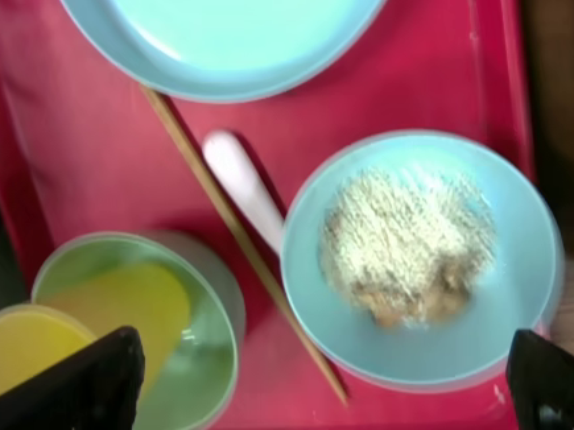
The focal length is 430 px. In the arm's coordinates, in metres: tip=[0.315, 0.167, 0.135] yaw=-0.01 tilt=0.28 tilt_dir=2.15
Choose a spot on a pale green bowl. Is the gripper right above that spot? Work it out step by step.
Pale green bowl: pixel (186, 401)
Going straight down, the gripper lands at: (365, 214)
Error right in the picture ≈ -0.101 m
Error up in the picture ≈ -0.117 m
Picture right, in the arm's axes = (cos(yaw), sin(yaw)) = (cos(-0.01), sin(-0.01)) = (1.000, -0.010)
Picture up, in the arm's axes = (-sin(yaw), cos(yaw)) = (0.010, 1.000)
Move = error right × picture right + error up × picture up = -0.101 × (1.000, -0.010) + (-0.117) × (0.010, 1.000) = (-0.102, -0.116) m
Goal = tip + move = (0.315, 0.167) + (-0.102, -0.116) = (0.213, 0.051) m
Distance to move = √((-0.102)² + (-0.116)²) = 0.154 m
Lined up (within 0.02 m)? 0.154 ≥ 0.02, so no
